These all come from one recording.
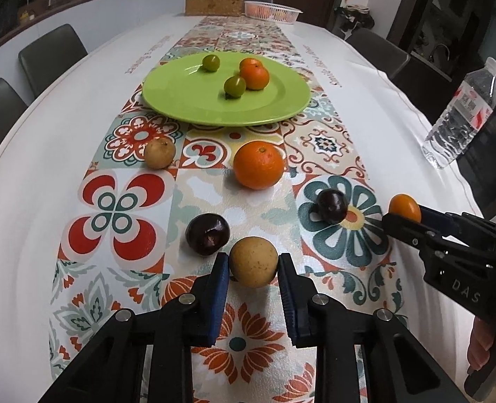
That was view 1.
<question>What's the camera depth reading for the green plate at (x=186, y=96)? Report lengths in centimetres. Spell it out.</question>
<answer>twenty-four centimetres</answer>
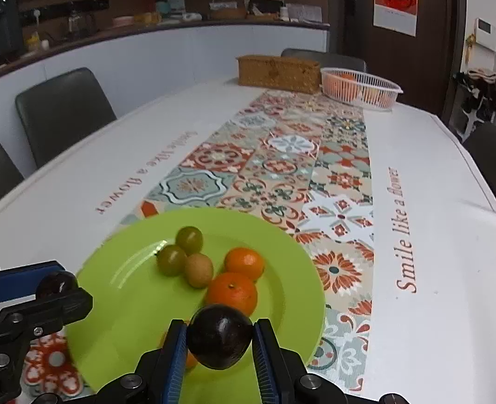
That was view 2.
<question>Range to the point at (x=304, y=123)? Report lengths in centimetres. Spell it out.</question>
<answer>sixty centimetres</answer>
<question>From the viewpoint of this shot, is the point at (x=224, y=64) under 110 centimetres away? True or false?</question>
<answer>false</answer>
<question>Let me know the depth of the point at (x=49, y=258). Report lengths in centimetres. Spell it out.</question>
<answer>twenty-seven centimetres</answer>
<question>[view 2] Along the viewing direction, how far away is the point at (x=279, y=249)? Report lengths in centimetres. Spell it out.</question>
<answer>twenty-six centimetres</answer>
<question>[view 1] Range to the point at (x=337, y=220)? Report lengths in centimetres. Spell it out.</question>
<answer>sixteen centimetres</answer>
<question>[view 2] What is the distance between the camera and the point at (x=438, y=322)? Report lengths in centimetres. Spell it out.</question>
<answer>twenty-one centimetres</answer>
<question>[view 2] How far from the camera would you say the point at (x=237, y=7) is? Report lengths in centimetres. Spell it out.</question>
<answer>one hundred seventy-one centimetres</answer>
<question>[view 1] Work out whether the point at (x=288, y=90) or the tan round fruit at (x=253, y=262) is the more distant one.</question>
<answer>the point at (x=288, y=90)</answer>
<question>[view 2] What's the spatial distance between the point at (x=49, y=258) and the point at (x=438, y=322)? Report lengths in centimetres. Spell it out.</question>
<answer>forty-three centimetres</answer>
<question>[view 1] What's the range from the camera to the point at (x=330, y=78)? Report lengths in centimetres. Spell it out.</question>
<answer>thirty-four centimetres</answer>
